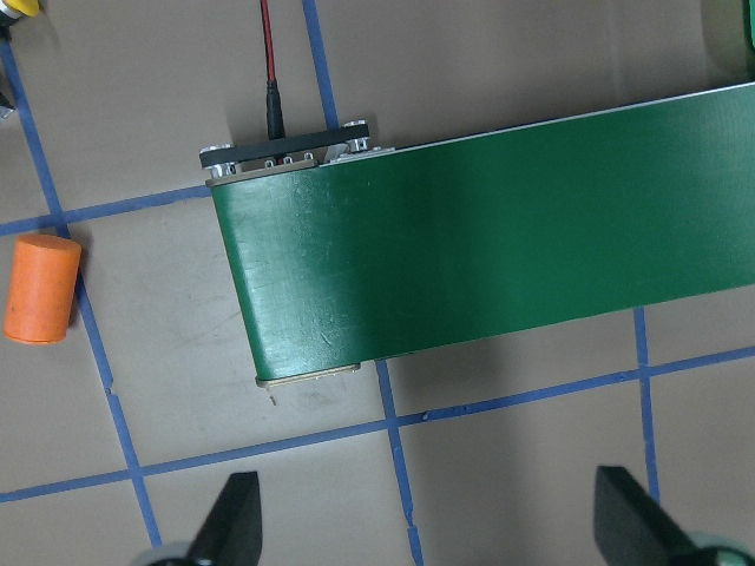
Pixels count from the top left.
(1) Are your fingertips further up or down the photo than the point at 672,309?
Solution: down
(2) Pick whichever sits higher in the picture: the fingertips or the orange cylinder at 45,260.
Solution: the orange cylinder at 45,260
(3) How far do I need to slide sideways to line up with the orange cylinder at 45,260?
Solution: 27.1cm left
